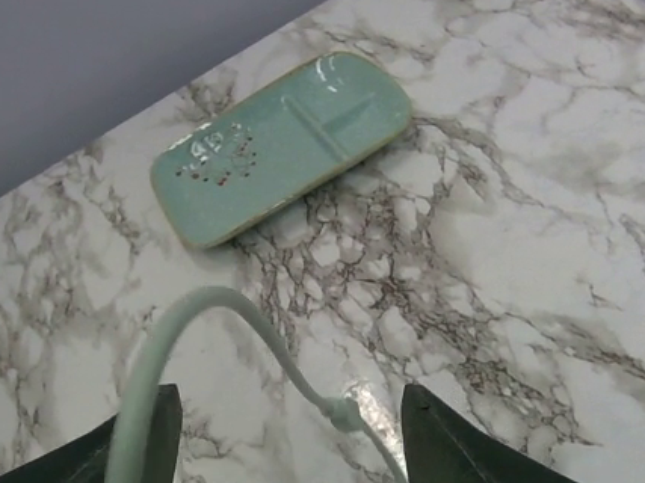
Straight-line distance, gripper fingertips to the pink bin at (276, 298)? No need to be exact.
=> Not in view
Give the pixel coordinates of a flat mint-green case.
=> (280, 145)
